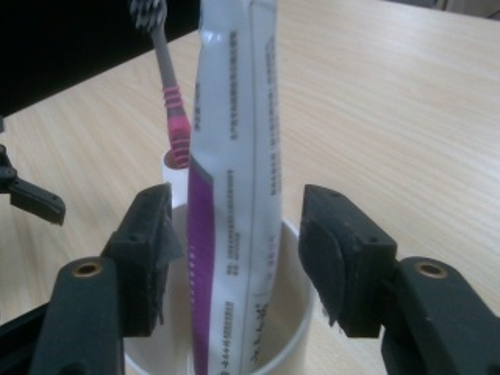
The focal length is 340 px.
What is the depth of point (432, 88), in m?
0.313
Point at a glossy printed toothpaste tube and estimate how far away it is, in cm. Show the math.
Location: (235, 221)
Opposite edges: (189, 187), (280, 187)
Span in the image = 280 - 189 = 91 px
Real span: about 3.2 cm
Distance from the camera = focal length * real span / span in the image = 340 * 3.2 / 91 = 12.0 cm
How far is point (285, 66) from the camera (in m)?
0.390
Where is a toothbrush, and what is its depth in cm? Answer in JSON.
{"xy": [177, 117], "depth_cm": 15.3}
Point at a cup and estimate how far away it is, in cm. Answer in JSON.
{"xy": [158, 355], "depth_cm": 13.6}
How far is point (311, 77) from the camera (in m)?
0.365
